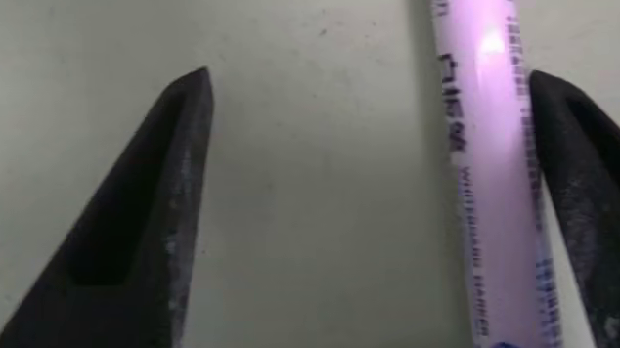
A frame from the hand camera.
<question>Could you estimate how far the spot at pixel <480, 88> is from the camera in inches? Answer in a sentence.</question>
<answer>Its depth is about 4.3 inches.</answer>
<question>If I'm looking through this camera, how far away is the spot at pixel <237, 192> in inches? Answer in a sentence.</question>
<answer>The spot at pixel <237, 192> sits about 4.9 inches away.</answer>
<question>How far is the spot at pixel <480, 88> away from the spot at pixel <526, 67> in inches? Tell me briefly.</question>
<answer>Somewhere around 0.6 inches.</answer>
